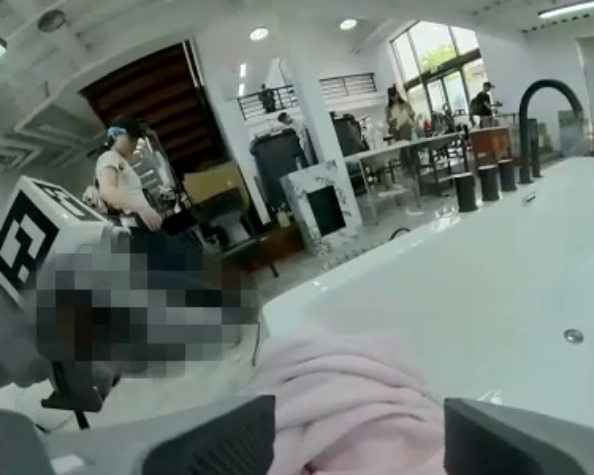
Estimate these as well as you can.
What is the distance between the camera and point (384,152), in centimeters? 251
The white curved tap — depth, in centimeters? Not found.
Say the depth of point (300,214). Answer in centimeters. 231
